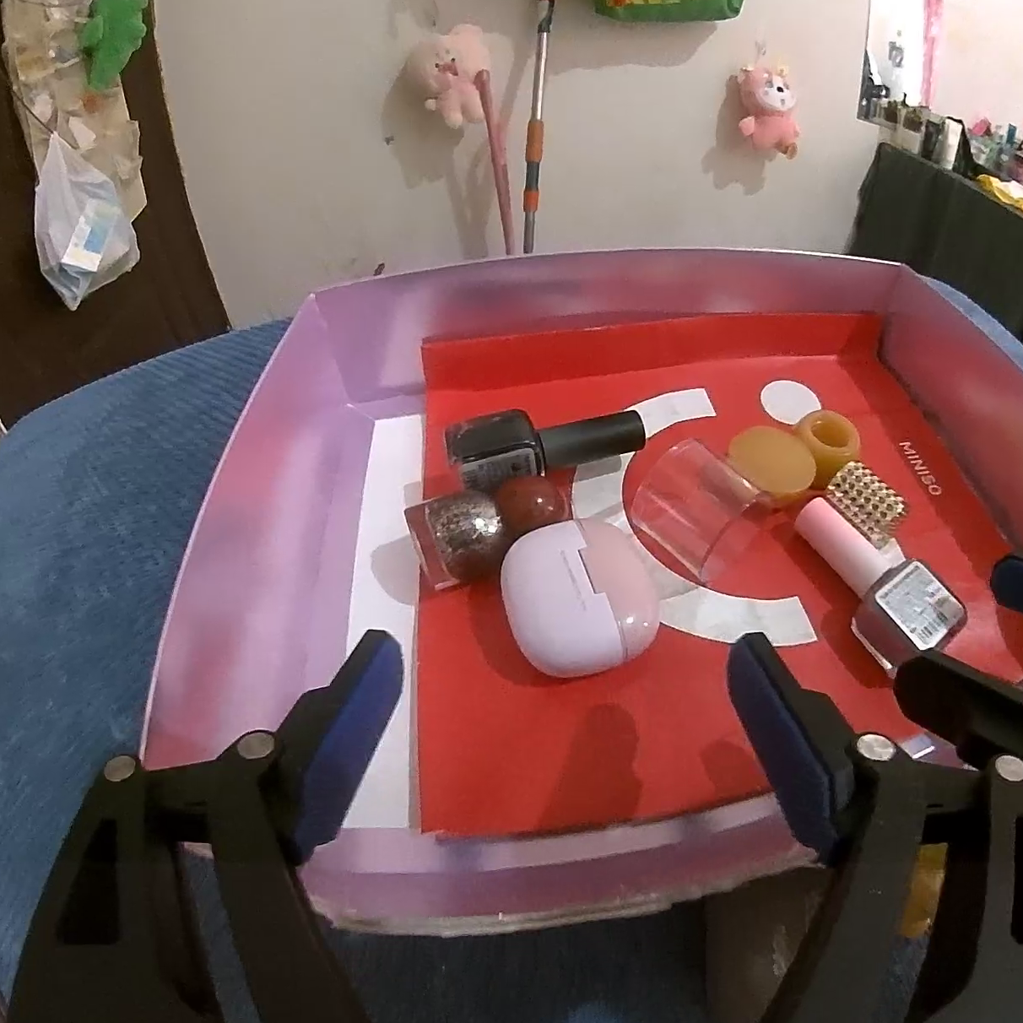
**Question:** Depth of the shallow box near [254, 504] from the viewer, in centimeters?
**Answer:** 14.9cm

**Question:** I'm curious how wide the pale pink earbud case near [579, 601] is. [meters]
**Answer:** 0.047m

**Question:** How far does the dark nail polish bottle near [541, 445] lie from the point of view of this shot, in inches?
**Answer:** 7.6in

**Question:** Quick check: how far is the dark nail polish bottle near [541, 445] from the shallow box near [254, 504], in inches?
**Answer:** 4.1in

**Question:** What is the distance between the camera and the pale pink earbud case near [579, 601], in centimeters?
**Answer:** 15.1cm

